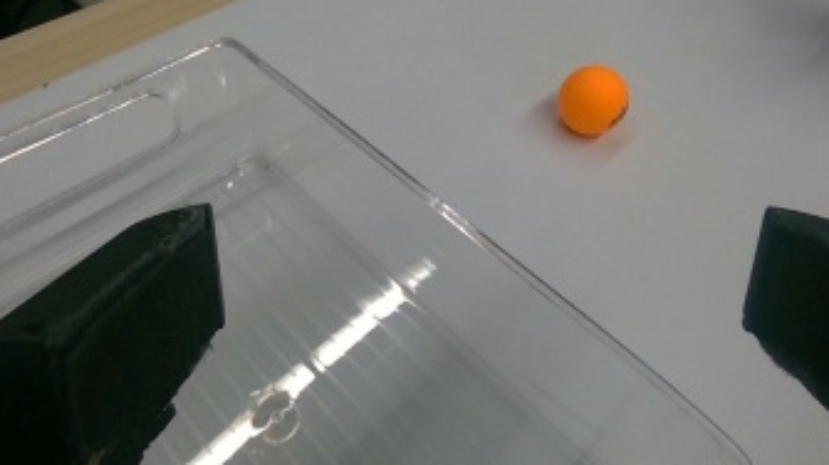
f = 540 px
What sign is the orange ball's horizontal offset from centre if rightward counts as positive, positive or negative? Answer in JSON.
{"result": "positive"}
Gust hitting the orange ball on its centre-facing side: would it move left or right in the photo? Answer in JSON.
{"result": "right"}
